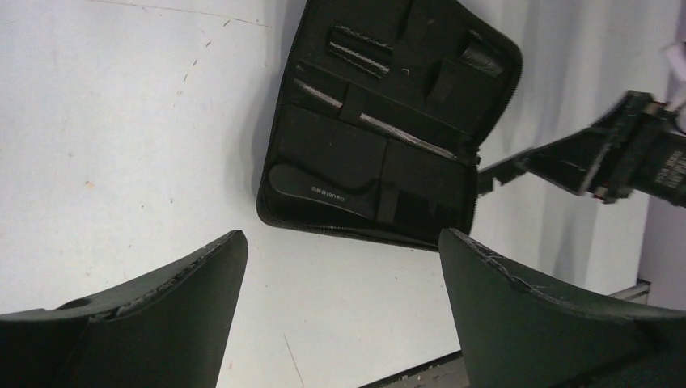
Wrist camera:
### Q: how far are the fingertips from the black case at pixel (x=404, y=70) in m? Reply in plain English.
Right now, the black case is 0.188 m from the gripper tips.

